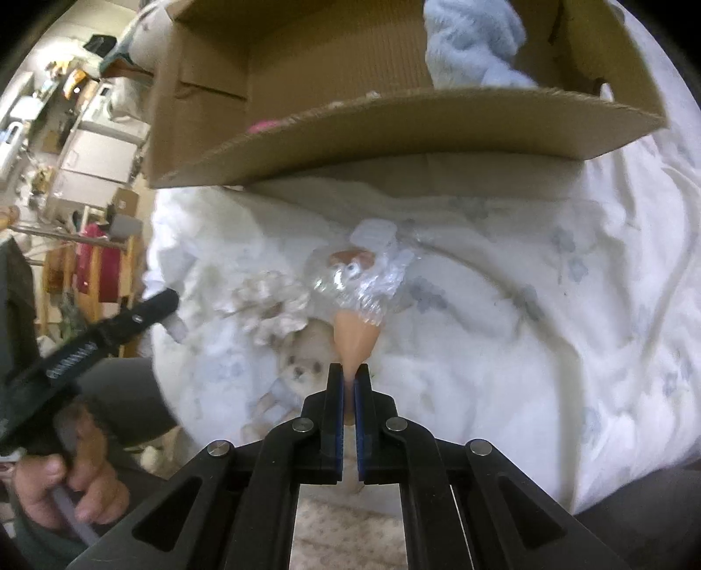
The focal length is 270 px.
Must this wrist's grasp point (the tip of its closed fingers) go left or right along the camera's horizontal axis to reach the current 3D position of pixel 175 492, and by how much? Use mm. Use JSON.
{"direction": "left", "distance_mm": 45}

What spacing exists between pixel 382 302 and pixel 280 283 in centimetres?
6.8

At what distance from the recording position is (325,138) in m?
0.108

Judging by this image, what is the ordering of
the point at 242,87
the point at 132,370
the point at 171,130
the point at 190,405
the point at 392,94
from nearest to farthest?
the point at 392,94
the point at 171,130
the point at 242,87
the point at 190,405
the point at 132,370

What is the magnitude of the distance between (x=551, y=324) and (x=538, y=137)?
0.093 metres

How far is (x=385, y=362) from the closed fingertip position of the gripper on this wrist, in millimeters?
31

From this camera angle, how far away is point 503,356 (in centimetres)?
12.3

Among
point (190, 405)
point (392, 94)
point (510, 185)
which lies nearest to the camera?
point (392, 94)

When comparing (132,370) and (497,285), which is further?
(132,370)

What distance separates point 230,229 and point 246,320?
0.314ft

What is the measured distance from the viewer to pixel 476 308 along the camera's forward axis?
0.131 meters

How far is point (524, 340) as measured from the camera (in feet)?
0.389

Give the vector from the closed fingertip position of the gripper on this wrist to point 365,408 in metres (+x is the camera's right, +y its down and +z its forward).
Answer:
(0.005, 0.000, -0.042)

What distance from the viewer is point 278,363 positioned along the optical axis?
18.5 cm

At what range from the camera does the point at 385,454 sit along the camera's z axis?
70 millimetres

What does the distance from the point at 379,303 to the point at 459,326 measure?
1.78 inches

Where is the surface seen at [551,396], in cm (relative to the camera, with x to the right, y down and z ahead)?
(10.8, 4.9, 10.7)

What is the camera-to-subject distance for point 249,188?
20.2cm

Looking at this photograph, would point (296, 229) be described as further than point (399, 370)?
Yes

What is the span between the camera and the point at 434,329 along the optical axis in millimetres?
141

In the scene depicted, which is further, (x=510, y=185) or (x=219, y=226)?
(x=219, y=226)

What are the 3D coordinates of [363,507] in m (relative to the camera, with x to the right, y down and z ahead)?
(0.011, 0.151, 0.159)

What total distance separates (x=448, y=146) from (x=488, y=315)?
95mm

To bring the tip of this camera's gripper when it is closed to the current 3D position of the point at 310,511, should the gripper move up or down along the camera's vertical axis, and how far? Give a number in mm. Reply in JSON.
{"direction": "down", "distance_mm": 163}

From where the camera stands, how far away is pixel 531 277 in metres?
0.117

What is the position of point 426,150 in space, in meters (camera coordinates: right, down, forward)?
(0.046, -0.090, 0.135)

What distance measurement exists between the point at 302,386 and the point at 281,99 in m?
0.237
